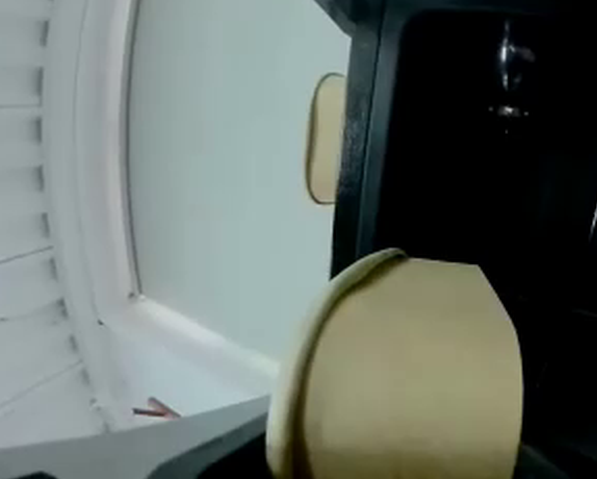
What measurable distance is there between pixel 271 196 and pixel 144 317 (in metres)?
1.02

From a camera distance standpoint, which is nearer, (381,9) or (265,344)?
(381,9)

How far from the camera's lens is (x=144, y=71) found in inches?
53.67

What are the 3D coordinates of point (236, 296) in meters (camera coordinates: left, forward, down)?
(0.256, 1.301, 0.228)

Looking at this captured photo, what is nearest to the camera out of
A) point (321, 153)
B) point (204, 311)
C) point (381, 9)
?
point (381, 9)

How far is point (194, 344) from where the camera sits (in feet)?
4.57

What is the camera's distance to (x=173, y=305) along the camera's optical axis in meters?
1.59

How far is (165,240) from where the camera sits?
1.50m

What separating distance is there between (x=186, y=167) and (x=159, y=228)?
1.204 feet

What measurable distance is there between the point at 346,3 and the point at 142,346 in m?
1.69

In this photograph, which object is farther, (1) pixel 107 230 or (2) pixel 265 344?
(1) pixel 107 230

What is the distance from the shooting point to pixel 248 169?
1113mm

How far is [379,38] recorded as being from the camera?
0.555ft

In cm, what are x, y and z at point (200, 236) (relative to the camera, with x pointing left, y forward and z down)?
(40.4, 133.6, -1.3)

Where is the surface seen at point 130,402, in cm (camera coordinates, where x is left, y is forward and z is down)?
(113.3, 190.2, 101.9)

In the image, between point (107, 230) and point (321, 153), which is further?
point (107, 230)

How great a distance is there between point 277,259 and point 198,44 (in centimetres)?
87.6

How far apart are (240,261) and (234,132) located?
1.547ft

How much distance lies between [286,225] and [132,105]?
1.05 metres

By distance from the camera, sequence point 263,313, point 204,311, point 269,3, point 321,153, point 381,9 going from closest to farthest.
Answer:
point 381,9 → point 321,153 → point 269,3 → point 263,313 → point 204,311

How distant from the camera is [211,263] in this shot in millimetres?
1338

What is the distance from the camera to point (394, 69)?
0.17 m

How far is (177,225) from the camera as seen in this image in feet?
4.63
